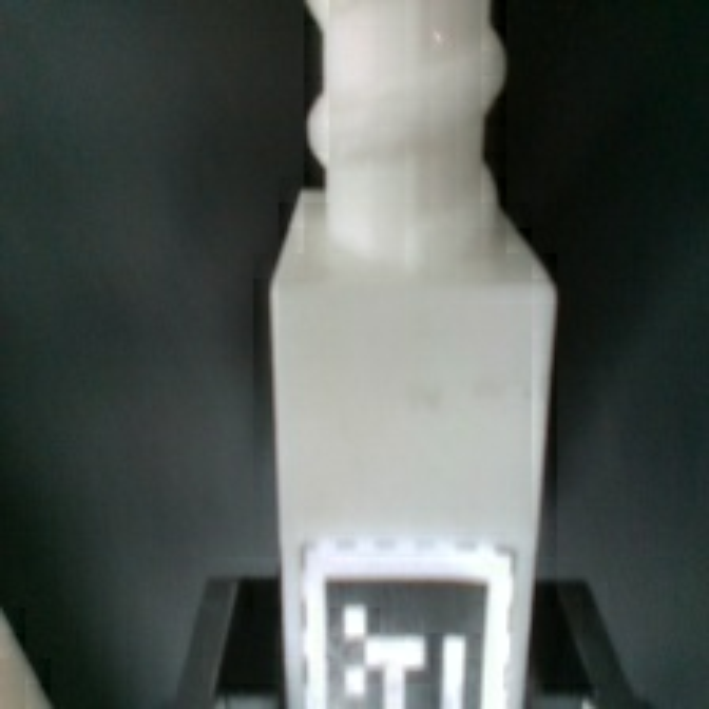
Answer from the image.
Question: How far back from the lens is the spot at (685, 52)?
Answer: ~2.9 in

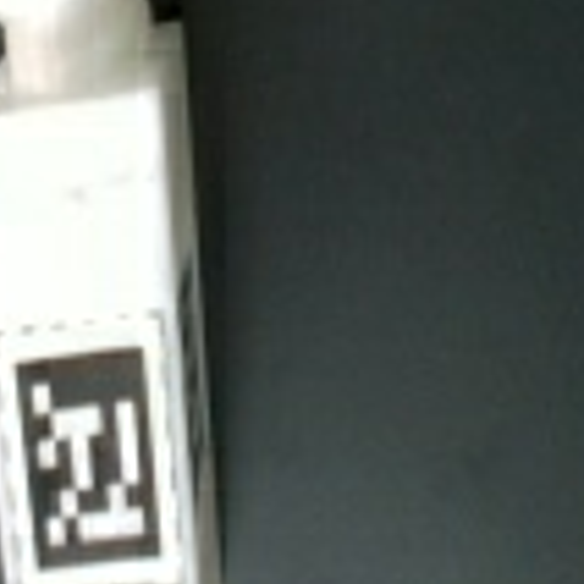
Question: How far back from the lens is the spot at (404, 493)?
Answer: ~6.4 in

